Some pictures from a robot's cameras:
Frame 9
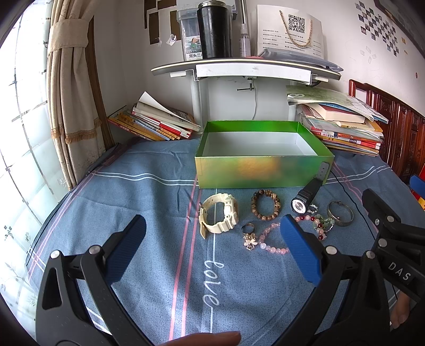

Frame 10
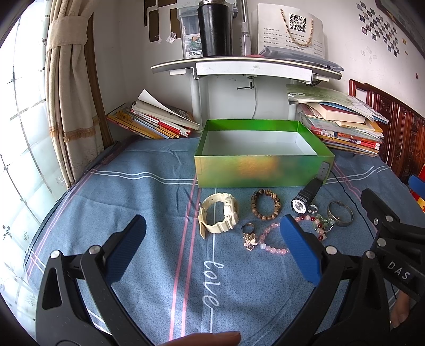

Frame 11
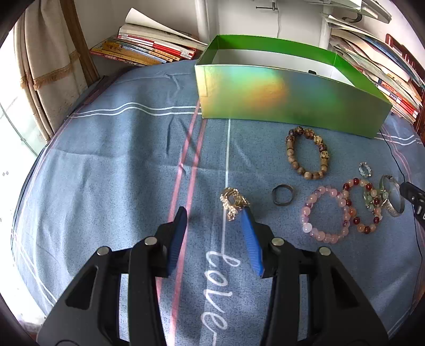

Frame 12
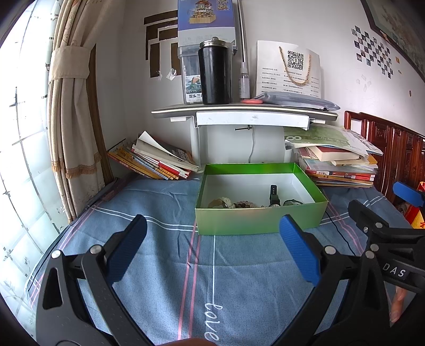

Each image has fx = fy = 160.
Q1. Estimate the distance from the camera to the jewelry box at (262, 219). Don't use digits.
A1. Two hundred ninety millimetres

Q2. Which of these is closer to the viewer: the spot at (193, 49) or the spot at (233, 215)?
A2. The spot at (233, 215)

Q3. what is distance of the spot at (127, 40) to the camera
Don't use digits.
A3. Four hundred fifty-five millimetres

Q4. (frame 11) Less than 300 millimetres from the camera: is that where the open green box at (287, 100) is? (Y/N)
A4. Y

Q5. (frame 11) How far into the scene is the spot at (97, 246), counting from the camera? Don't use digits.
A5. One hundred sixteen millimetres

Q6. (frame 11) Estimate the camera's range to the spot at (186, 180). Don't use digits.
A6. One hundred fifty millimetres

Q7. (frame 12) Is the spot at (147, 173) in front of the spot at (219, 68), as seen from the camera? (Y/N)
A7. N

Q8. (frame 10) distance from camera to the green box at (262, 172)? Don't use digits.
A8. Two hundred eighty-four millimetres

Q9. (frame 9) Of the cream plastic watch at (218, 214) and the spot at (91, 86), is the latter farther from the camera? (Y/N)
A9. Y

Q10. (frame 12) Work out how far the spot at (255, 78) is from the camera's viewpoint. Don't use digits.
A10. Four hundred thirty-two millimetres

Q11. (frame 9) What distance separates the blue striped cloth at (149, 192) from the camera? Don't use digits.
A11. Three hundred eight millimetres

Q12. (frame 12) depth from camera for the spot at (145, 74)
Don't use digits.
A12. Five hundred twenty-five millimetres

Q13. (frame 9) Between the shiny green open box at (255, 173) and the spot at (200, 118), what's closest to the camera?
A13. The shiny green open box at (255, 173)

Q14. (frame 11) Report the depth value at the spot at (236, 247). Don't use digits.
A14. One hundred twelve millimetres

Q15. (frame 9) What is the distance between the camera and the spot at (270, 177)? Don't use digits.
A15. Two hundred eighty-nine millimetres

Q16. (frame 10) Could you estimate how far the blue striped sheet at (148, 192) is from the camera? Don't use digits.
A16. Three hundred one millimetres

